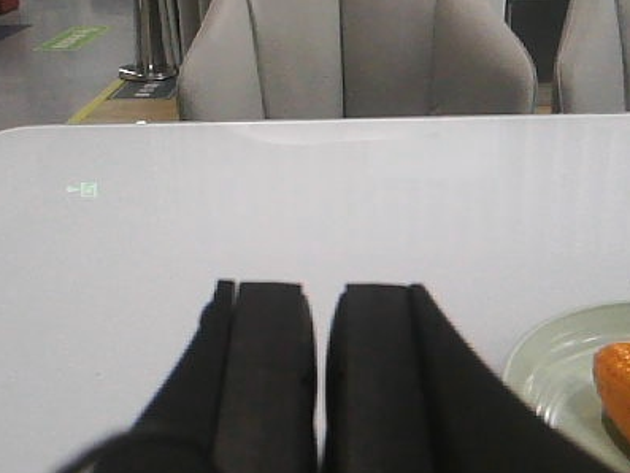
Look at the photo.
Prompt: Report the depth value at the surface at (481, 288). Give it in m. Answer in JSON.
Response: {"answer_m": 0.537}

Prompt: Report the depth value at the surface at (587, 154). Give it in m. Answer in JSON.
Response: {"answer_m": 0.762}

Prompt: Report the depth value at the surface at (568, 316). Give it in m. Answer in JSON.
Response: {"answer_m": 0.444}

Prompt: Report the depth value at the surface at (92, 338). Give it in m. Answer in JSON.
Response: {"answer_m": 0.501}

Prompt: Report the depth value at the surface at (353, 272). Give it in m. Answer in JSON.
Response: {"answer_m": 0.564}

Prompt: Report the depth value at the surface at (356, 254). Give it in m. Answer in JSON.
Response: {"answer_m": 0.589}

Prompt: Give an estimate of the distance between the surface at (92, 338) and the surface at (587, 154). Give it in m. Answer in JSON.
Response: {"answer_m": 0.505}

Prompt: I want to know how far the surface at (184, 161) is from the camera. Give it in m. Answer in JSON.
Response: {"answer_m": 0.788}

